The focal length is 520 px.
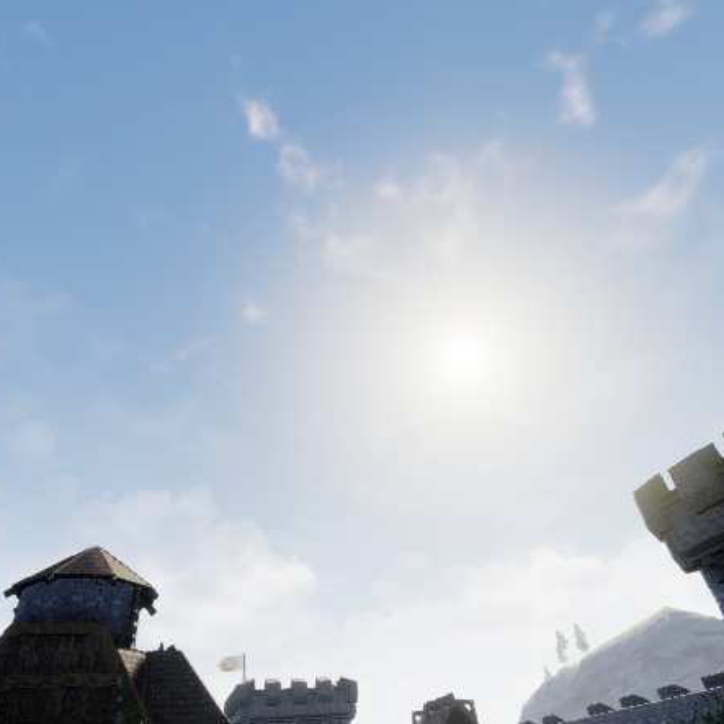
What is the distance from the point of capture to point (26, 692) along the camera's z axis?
1564 centimetres

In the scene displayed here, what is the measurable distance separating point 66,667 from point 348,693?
40480 millimetres

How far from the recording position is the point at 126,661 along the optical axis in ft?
65.3

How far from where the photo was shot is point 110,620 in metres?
20.8

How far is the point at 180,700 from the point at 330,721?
35.3 meters

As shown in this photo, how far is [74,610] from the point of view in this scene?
2019 cm

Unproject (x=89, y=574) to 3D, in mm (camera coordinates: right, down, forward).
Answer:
(-11813, 9183, 21039)

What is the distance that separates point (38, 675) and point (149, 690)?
16.3 ft

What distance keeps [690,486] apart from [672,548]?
271 centimetres

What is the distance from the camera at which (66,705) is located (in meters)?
15.8

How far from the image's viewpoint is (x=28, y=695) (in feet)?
51.2

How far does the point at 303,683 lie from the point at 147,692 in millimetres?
34125

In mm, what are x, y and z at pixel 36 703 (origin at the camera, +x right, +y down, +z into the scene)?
(-10602, 11109, 15536)

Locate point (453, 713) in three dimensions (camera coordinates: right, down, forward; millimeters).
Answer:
(7489, 30162, 43960)

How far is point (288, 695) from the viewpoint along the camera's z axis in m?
47.7

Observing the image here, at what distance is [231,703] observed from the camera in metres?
49.6

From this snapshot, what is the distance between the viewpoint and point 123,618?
21.3 meters
